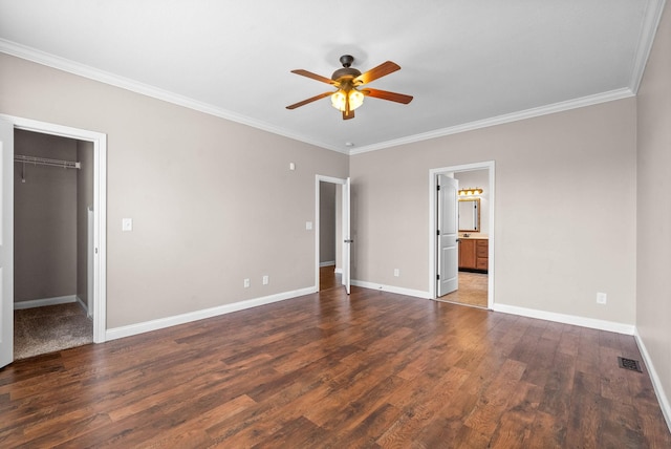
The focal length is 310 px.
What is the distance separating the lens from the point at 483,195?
7.84m

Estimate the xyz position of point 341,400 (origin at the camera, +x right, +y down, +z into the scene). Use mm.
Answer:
(40, 1213, 2148)

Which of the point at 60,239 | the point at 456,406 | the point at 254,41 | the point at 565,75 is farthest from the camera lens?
the point at 60,239

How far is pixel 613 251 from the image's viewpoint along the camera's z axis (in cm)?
350

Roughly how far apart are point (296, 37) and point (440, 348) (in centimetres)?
307

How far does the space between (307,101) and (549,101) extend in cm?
293

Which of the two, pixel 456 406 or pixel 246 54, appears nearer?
pixel 456 406

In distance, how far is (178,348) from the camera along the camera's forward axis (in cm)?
302

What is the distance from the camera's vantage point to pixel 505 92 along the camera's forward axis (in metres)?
3.49

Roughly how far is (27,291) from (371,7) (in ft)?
18.8

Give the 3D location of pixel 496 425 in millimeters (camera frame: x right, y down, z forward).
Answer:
(976, 1218, 1886)

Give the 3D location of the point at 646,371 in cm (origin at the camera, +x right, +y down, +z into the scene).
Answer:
(256, 121, 256)

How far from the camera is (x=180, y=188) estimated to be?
12.2 ft

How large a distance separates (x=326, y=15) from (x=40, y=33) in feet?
7.50

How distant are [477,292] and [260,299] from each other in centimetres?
371

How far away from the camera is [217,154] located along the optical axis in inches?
161

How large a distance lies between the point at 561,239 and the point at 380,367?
2873 mm

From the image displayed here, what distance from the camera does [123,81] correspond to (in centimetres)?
323

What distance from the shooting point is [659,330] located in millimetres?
2207

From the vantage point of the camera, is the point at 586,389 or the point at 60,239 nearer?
the point at 586,389

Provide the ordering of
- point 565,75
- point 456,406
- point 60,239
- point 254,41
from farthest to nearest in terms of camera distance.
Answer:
point 60,239 > point 565,75 > point 254,41 > point 456,406

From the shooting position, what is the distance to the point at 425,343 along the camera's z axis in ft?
10.4

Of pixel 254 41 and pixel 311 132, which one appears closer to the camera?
pixel 254 41
